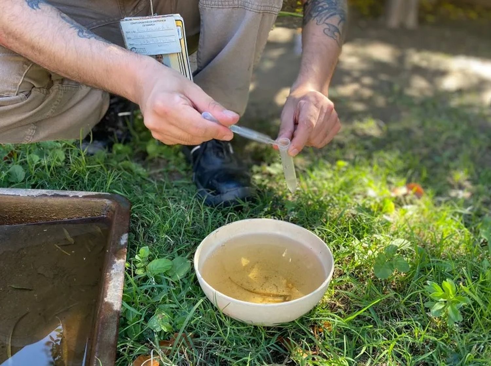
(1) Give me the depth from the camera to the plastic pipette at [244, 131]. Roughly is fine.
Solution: 119 cm
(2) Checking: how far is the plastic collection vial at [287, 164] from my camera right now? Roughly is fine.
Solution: 130 cm
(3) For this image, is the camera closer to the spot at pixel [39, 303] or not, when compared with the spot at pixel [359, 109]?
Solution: Yep
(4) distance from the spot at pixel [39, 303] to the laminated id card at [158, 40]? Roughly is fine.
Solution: 48 cm
